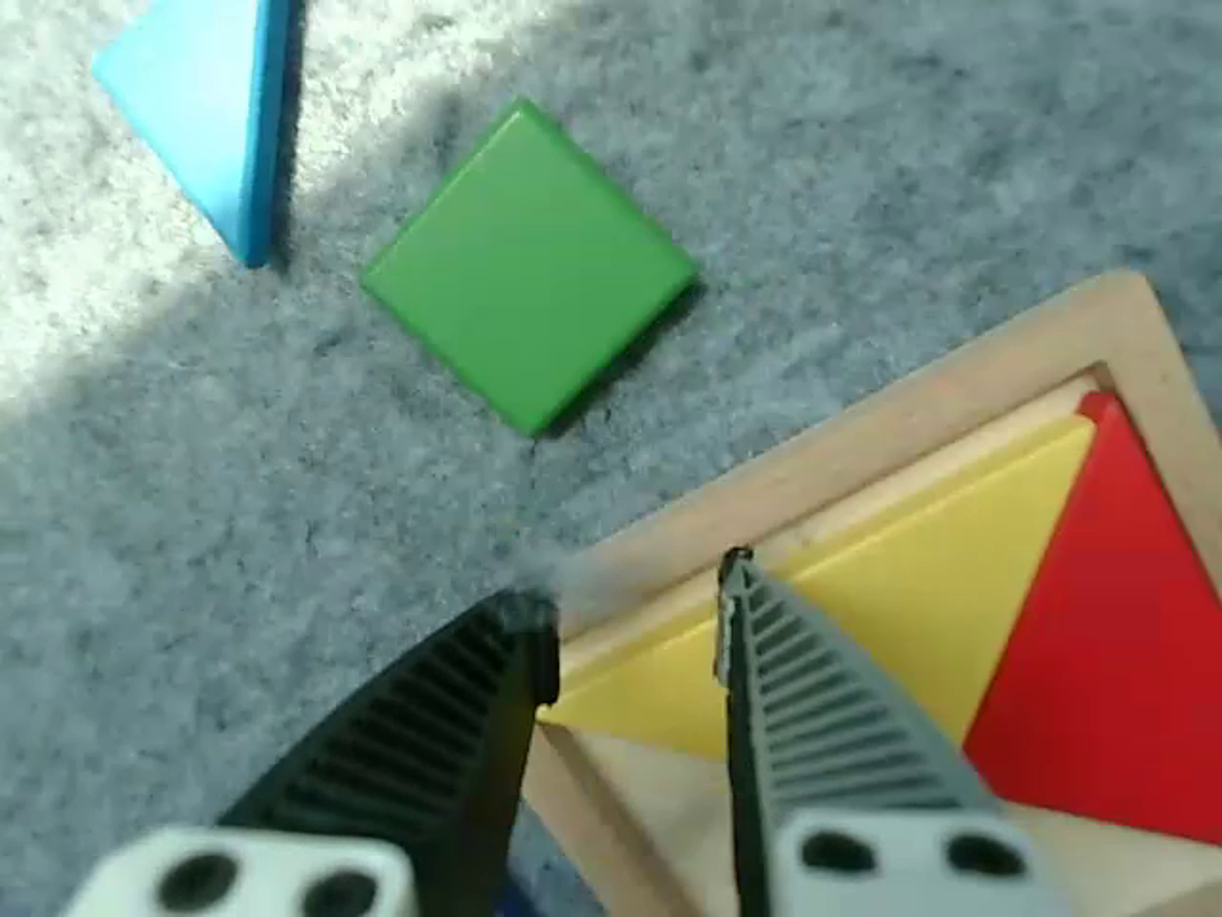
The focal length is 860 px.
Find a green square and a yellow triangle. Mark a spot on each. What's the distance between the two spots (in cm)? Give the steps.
Green square: pixel (527, 272), depth ≈ 12.1 cm
Yellow triangle: pixel (927, 581), depth ≈ 12.9 cm
Difference in the image plane ≈ 7.4 cm
Depth difference = 12.9 - 12.1 = 0.8 cm
Total distance = √(difference in the image plane² + depth difference²) = √(7.4² + 0.8²) = 7.4 cm
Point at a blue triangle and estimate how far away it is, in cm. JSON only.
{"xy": [193, 75], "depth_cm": 11.7}
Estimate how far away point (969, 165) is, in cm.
12.3
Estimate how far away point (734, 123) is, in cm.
12.3
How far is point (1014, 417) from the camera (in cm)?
12.6
